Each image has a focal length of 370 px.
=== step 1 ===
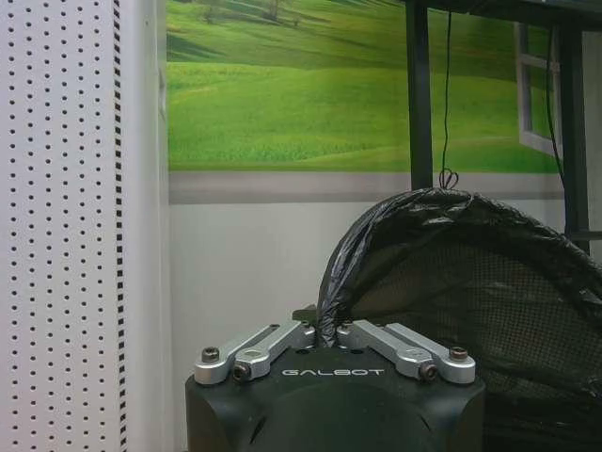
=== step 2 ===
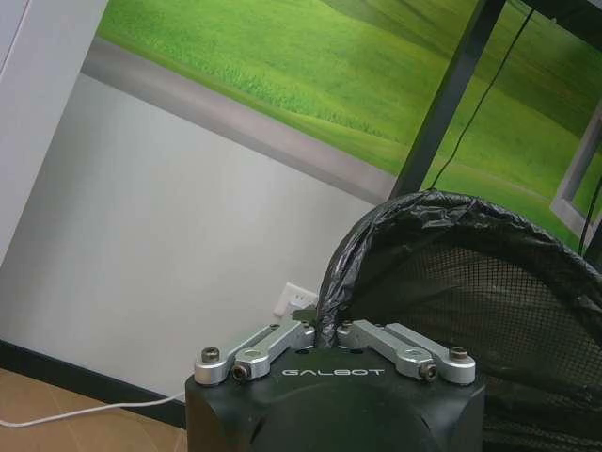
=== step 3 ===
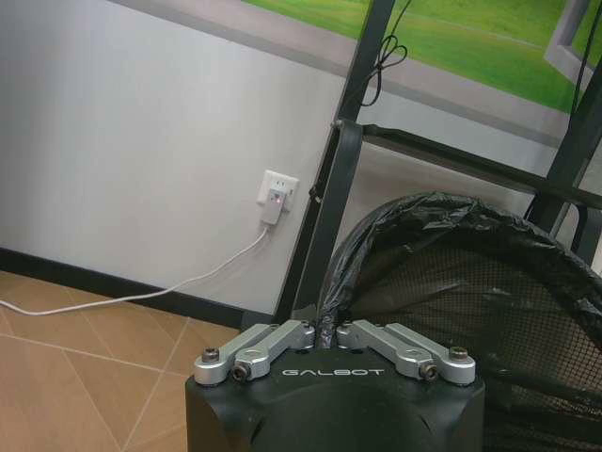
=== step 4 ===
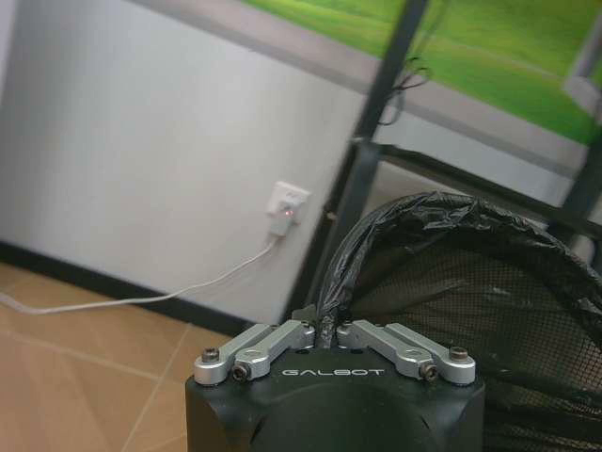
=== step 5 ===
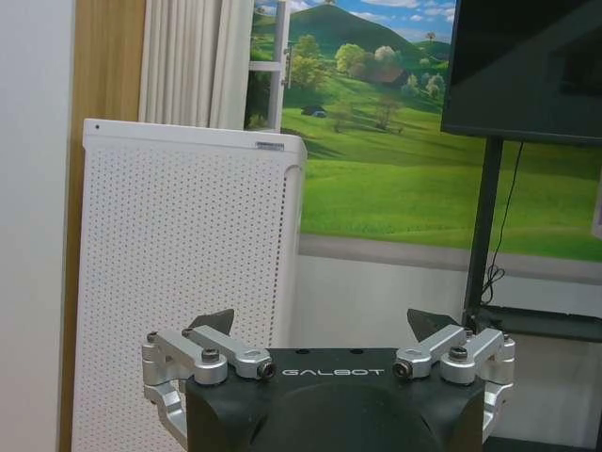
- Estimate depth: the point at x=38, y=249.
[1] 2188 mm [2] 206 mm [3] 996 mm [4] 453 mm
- [3]
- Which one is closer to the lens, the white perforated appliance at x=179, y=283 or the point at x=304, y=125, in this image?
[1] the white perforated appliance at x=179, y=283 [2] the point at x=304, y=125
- [1]
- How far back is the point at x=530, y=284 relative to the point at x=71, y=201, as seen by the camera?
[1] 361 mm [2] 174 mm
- [1]
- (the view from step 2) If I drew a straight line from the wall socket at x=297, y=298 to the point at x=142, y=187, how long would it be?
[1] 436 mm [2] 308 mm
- [1]
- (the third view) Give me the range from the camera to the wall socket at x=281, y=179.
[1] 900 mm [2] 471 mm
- [1]
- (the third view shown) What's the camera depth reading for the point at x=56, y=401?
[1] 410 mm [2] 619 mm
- [2]
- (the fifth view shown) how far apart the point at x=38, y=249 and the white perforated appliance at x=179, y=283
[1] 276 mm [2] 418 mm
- [2]
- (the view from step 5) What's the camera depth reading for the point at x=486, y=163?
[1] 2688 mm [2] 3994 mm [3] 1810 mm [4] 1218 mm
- [4]
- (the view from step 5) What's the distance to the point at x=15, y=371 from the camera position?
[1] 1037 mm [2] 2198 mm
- [1]
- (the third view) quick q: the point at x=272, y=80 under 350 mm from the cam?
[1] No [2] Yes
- [1]
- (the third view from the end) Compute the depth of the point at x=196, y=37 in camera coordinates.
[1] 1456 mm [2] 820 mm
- [2]
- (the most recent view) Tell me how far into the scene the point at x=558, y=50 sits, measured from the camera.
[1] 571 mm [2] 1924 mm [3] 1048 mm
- [3]
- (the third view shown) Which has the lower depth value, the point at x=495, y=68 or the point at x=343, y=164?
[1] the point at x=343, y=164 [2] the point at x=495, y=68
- [1]
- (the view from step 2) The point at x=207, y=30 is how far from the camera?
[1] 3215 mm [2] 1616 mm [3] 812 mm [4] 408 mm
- [3]
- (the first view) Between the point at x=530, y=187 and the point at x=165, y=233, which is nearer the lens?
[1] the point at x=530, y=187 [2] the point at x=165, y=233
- [2]
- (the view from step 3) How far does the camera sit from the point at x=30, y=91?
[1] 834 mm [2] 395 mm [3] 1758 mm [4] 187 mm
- [1]
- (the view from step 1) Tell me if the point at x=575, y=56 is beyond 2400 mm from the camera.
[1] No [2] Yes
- [1]
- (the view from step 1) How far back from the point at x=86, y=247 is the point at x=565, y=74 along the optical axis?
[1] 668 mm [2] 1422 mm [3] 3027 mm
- [1]
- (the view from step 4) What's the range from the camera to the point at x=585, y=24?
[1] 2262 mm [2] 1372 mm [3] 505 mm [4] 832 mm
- [4]
